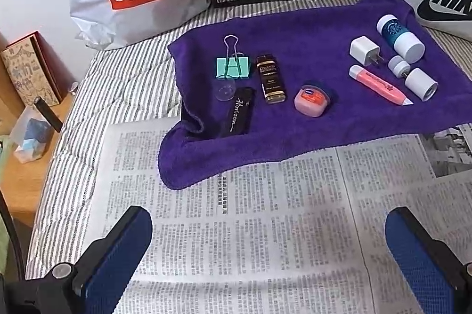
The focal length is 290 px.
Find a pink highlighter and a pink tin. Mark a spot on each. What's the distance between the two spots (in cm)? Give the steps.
Pink highlighter: pixel (378, 84), depth ≈ 32.0 cm
Pink tin: pixel (311, 99), depth ≈ 30.3 cm
Difference across the image ≈ 8.7 cm
Depth difference = 32.0 - 30.3 = 1.7 cm
Total distance = √(difference across the image² + depth difference²) = √(8.7² + 1.7²) = 8.9 cm
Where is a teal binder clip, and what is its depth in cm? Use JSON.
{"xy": [232, 65], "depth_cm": 35.6}
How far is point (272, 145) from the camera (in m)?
0.273
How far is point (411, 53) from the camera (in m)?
0.339
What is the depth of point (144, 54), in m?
0.428
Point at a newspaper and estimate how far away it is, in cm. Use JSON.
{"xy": [273, 271], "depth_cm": 21.9}
